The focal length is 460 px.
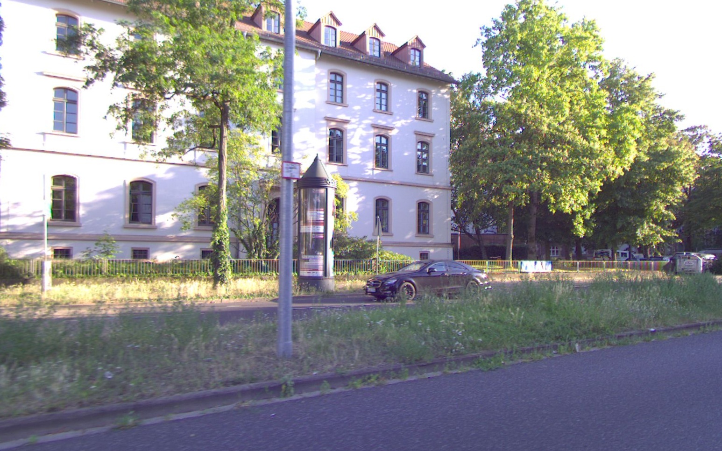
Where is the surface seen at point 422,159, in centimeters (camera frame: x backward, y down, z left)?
(-3567, -482, -471)

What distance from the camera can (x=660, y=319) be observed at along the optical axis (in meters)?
8.83

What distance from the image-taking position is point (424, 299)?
9000mm

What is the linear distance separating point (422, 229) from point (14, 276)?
23740 millimetres

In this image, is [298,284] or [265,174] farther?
[265,174]

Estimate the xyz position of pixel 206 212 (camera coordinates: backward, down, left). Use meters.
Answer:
(-25.52, -0.70, 8.68)

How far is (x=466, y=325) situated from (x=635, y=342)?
112 inches

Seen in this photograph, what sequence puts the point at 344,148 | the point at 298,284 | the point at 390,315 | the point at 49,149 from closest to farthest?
the point at 390,315 < the point at 298,284 < the point at 49,149 < the point at 344,148

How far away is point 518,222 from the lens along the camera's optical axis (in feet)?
129

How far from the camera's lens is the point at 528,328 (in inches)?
280

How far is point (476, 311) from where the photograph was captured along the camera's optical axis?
8.05 meters

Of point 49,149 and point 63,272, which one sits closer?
point 63,272

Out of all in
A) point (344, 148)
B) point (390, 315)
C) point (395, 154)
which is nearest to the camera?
point (390, 315)

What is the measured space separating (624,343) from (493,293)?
2345mm

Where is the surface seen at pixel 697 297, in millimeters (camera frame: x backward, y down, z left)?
(-11272, 1658, -8084)

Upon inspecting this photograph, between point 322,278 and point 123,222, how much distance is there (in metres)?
11.8

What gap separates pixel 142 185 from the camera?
29.4 meters

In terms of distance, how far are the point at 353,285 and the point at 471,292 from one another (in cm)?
964

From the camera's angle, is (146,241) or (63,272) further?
(146,241)

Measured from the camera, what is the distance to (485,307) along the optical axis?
823 cm

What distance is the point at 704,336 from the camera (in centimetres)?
805

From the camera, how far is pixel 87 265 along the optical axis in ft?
61.6

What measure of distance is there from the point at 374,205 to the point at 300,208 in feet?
42.8
